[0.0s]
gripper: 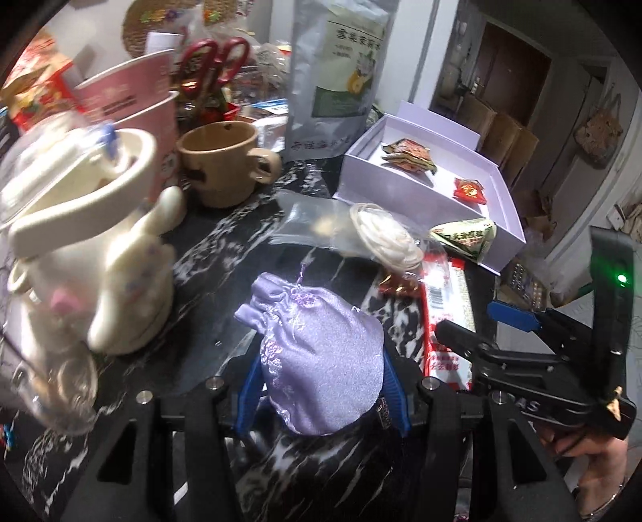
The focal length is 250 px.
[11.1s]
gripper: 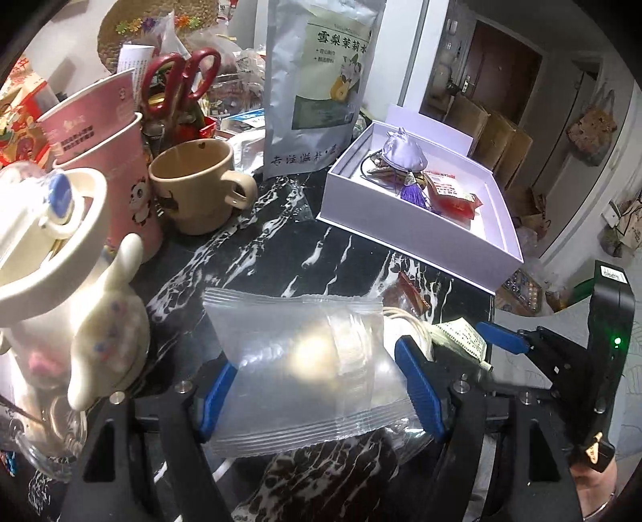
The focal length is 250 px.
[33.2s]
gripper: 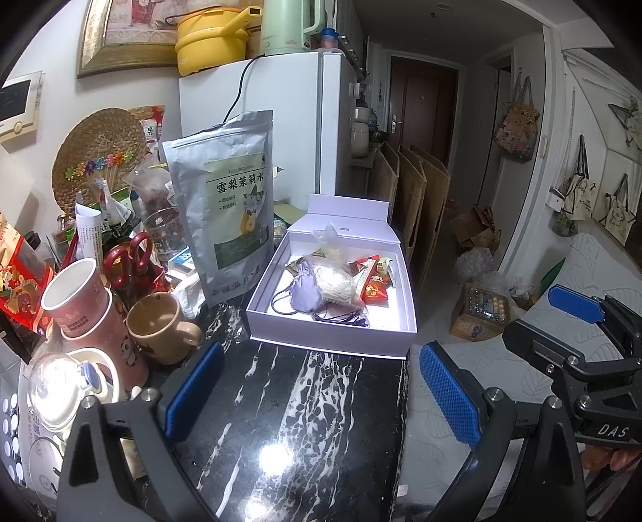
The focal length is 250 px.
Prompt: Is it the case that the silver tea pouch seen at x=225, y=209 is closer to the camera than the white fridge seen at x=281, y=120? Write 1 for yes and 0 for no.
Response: 1

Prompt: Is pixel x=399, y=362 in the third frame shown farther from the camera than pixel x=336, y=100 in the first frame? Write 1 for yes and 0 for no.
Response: 1

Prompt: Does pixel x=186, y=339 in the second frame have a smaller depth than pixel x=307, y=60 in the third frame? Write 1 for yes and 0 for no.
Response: 1

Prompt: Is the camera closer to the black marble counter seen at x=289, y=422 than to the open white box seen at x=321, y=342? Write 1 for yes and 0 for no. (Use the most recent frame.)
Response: 1

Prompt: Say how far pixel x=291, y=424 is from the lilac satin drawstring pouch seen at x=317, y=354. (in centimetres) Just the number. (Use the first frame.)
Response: 3.5

